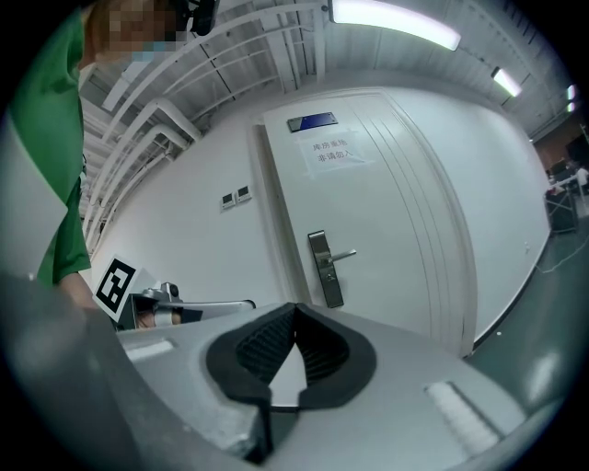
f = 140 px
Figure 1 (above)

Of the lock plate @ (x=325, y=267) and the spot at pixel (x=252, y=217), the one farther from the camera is the spot at pixel (x=252, y=217).
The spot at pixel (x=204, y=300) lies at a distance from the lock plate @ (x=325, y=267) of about 28.9 inches.
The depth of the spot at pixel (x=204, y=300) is 27.5 inches.
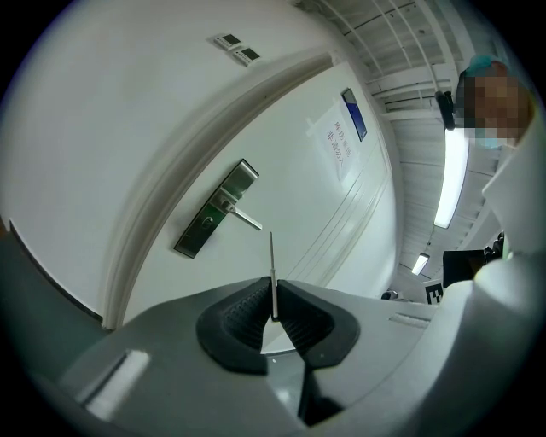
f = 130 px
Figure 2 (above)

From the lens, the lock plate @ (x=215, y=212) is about 13.3 inches away.
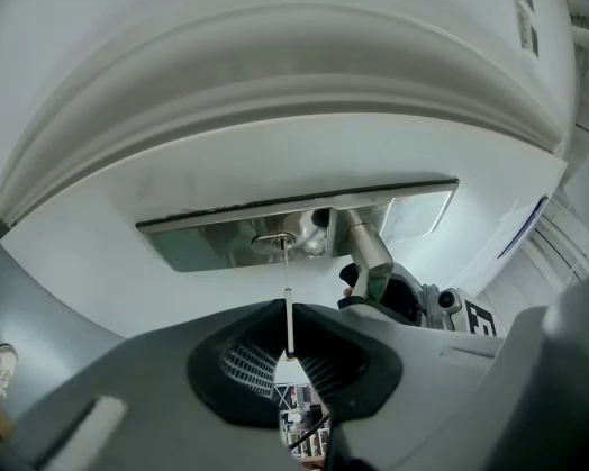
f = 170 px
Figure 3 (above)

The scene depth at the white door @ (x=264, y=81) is 3.3 inches.
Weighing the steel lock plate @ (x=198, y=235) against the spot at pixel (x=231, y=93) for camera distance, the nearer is the spot at pixel (x=231, y=93).
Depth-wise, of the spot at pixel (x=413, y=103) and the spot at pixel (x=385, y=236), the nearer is the spot at pixel (x=413, y=103).
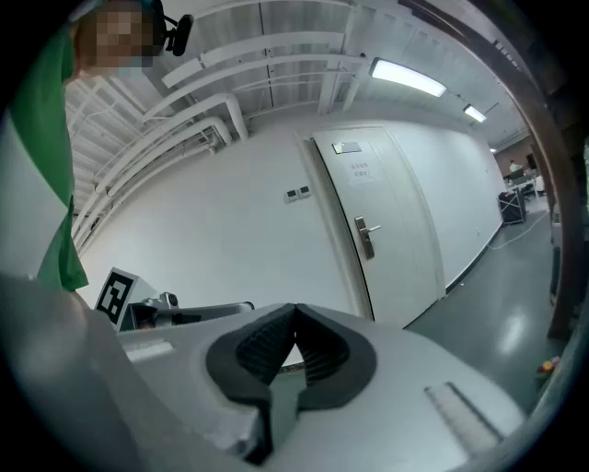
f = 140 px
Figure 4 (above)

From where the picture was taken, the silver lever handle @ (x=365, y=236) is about 38.4 inches away.
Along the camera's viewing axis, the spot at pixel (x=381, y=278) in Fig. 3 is 5.0 inches out.
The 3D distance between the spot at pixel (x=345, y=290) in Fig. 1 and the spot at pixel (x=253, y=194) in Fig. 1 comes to 25.2 inches.
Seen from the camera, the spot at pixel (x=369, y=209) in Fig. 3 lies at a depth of 5.1 inches.
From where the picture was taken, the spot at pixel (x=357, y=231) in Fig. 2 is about 31.1 inches away.
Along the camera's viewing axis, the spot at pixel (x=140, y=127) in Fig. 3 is 2.9 inches out.
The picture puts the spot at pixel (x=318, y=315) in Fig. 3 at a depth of 3.4 inches.
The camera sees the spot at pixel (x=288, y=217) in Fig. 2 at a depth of 18.6 inches.
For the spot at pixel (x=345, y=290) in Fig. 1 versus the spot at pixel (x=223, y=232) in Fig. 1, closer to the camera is the spot at pixel (x=345, y=290) in Fig. 1.
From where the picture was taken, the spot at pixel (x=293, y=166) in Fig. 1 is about 24.3 inches away.
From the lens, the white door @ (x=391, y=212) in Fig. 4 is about 40.3 inches away.
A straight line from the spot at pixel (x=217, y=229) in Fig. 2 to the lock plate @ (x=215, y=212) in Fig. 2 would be 2.2 inches long.
